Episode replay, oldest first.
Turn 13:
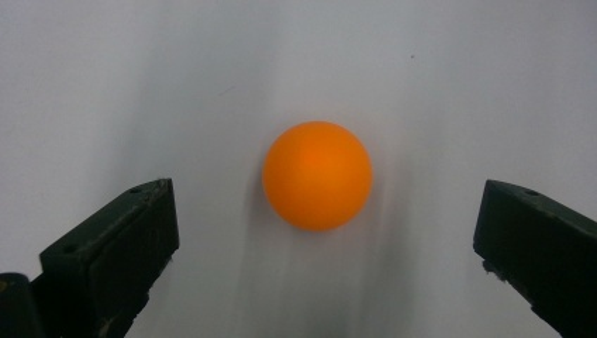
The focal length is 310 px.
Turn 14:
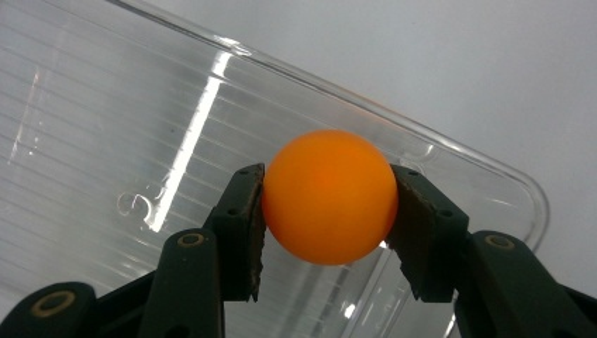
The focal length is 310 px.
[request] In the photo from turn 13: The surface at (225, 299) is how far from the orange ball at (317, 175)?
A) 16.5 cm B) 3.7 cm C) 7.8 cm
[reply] C
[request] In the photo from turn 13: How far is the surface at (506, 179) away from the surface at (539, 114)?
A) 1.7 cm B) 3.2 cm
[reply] B
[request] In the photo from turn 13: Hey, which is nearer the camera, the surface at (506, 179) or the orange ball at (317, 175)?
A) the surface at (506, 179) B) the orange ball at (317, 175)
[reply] B
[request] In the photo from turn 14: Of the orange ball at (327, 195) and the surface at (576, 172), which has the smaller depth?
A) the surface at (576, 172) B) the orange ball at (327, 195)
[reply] B
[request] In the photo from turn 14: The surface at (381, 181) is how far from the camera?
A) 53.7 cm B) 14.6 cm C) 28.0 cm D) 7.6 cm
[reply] D
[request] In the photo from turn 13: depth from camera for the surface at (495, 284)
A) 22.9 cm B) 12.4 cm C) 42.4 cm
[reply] B
